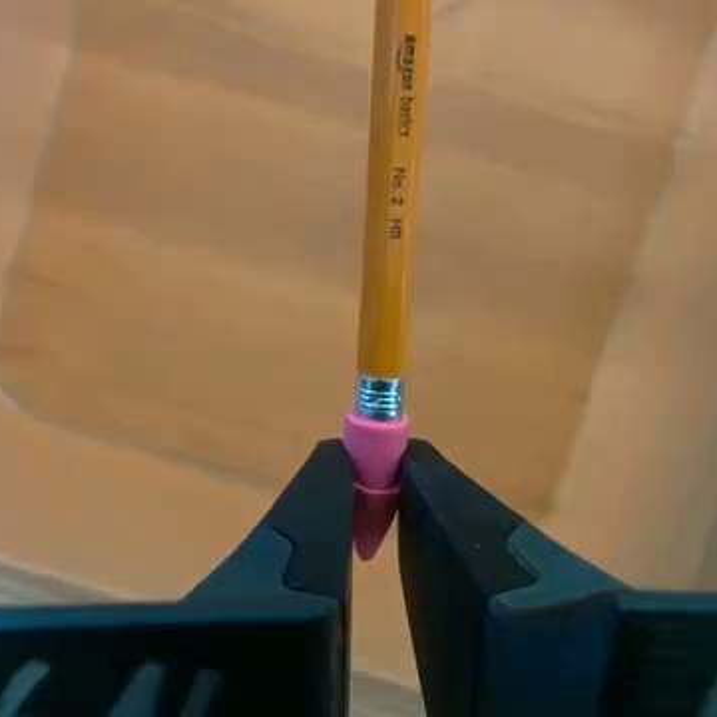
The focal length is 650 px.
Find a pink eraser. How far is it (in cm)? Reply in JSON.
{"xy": [377, 439], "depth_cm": 9.8}
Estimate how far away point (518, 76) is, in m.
0.177
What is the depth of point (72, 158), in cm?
18.1
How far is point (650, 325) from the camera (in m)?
0.183
